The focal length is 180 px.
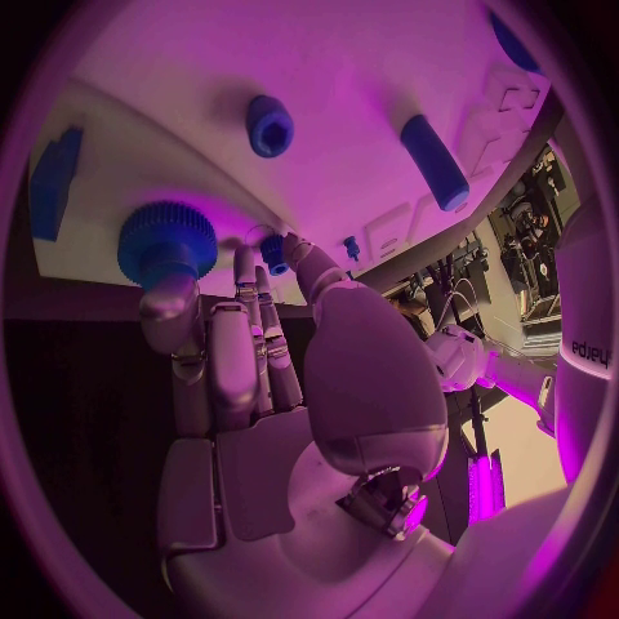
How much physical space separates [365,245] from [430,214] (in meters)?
0.088

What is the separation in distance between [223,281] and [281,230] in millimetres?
73

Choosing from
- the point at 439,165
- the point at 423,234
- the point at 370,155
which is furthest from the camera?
the point at 423,234

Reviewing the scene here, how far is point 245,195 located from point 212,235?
0.092ft

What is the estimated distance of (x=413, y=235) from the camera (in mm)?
204

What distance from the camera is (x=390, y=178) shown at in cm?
9.9

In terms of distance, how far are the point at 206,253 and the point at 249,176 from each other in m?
0.049

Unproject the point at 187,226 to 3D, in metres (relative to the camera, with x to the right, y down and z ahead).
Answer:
(-0.058, -0.033, 0.072)

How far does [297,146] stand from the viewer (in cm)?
6.2

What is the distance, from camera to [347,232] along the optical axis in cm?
16.4

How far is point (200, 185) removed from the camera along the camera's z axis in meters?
0.067

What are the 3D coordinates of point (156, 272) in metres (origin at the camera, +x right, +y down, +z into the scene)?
(-0.076, -0.015, 0.070)

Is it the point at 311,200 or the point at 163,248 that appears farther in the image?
the point at 311,200

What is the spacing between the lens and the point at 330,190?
0.320 ft

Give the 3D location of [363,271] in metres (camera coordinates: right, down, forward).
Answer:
(0.108, -0.055, 0.308)

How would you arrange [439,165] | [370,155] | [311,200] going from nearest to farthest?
[439,165]
[370,155]
[311,200]

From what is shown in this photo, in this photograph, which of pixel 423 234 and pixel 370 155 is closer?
pixel 370 155

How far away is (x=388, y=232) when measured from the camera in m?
0.175

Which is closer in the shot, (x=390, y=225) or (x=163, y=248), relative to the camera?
(x=163, y=248)

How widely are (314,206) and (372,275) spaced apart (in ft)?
0.950

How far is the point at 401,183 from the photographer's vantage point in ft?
0.371

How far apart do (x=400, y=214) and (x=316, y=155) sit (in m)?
0.121

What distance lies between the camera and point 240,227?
106 mm
